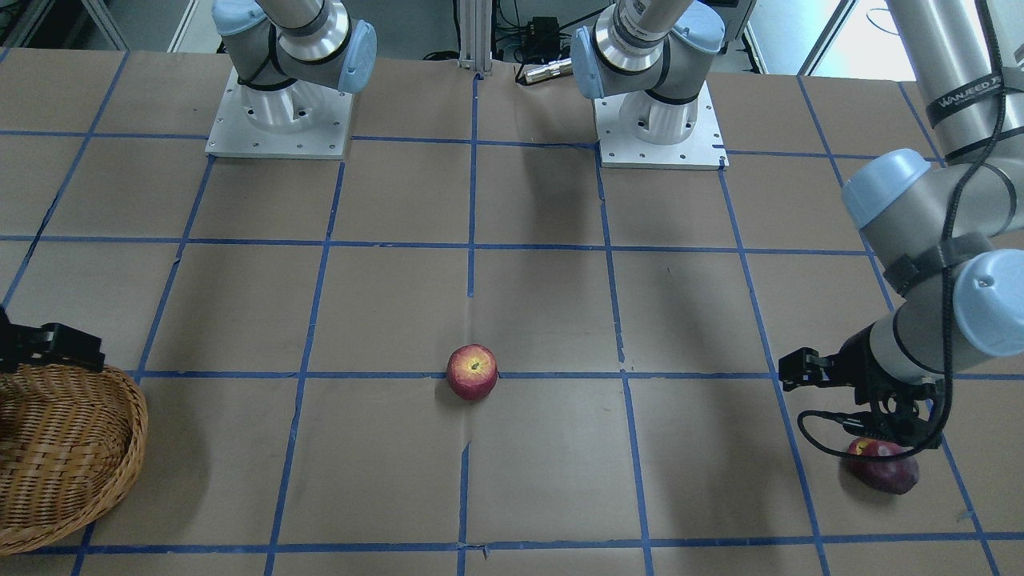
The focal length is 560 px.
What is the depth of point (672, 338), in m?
0.901
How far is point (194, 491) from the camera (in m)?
0.751
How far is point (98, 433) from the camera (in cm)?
76.7
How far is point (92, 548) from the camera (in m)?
0.714
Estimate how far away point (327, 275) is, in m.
0.932
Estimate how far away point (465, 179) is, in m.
1.037
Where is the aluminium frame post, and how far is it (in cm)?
(475, 18), 109.2 cm
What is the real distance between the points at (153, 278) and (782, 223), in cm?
109.5
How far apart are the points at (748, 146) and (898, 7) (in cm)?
55.5
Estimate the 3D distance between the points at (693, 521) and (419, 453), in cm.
39.2
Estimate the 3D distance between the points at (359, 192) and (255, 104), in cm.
25.5
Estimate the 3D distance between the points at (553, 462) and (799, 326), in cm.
47.2
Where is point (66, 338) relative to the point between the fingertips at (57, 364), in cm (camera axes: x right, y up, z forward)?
7.1, 3.4, -7.7
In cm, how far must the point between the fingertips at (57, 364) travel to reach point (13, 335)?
11.3
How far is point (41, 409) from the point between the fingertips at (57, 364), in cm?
25.3
